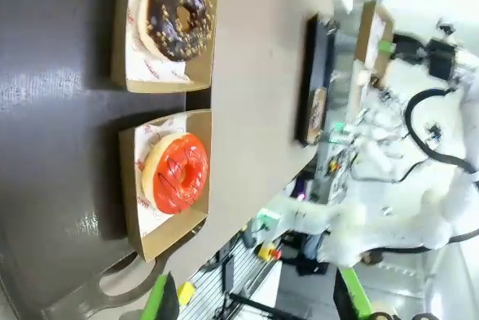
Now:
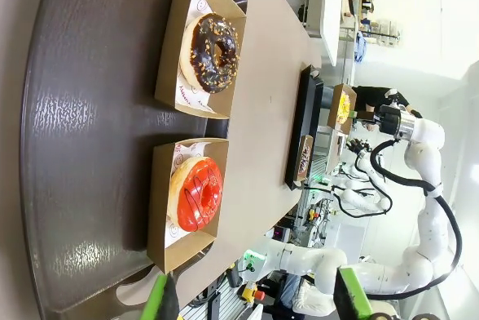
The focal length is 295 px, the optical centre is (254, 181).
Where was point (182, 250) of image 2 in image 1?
[167, 233]
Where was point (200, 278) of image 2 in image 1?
[199, 253]
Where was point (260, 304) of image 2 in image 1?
[278, 262]
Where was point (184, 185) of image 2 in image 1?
[158, 169]
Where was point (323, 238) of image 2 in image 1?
[345, 189]
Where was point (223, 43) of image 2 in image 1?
[189, 4]
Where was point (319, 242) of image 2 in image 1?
[341, 193]
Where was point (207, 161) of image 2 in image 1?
[184, 138]
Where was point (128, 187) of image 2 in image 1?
[95, 178]
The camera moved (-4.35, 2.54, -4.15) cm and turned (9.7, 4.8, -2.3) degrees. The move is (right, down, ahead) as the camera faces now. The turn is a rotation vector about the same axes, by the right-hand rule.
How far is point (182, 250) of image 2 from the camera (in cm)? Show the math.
In image 1: (167, 233)
Lens distortion: small
Corrected for the turn = (167, 233) rotated by (-9.7, -4.8, 2.3) degrees = (131, 285)
Shift in x = 131 − 182 = -51 px
Pixels from centre = 131 − 254 = -123 px
Depth = (focal length × move right − pixels from centre × move ahead) / shift = (295 × (-4.35) − (-123) × (-4.15)) / (-51) = (-1283.25 − 510.45) / (-51) = -1793.7 / (-51) = 35.2 cm
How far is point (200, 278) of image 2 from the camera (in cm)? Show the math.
In image 1: (199, 253)
Lens distortion: small
Corrected for the turn = (199, 253) rotated by (-9.7, -4.8, 2.3) degrees = (165, 308)
Shift in x = 165 − 200 = -35 px
Pixels from centre = 165 − 254 = -89 px
Depth = (focal length × move right − pixels from centre × move ahead) / shift = (295 × (-4.35) − (-89) × (-4.15)) / (-35) = (-1283.25 − 369.35) / (-35) = -1652.6 / (-35) = 47.2 cm
